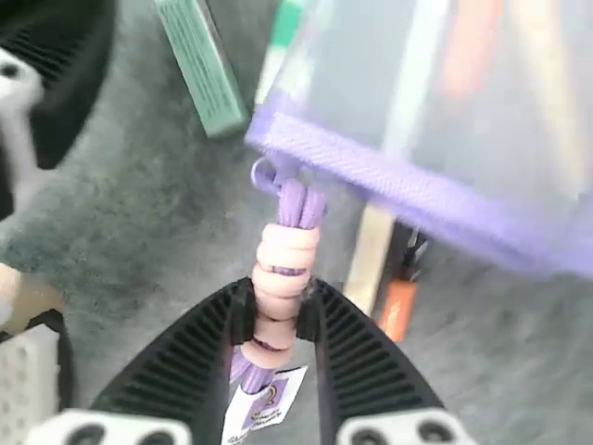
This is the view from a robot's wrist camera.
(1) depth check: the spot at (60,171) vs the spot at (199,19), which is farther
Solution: the spot at (60,171)
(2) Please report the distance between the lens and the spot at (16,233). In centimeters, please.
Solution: roughly 19.6 cm
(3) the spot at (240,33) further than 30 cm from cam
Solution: no
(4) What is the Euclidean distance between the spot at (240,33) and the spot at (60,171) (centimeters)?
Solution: roughly 10.3 cm
